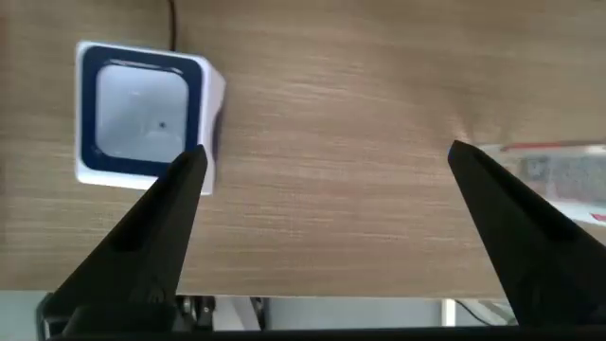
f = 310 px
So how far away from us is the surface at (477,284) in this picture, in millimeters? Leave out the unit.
322
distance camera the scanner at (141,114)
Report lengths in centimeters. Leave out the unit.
22.3
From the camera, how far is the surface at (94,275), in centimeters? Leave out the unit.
6.8
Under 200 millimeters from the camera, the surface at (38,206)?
no
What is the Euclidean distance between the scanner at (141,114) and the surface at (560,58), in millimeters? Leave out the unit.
411
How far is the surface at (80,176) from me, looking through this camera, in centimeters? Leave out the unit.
22.4
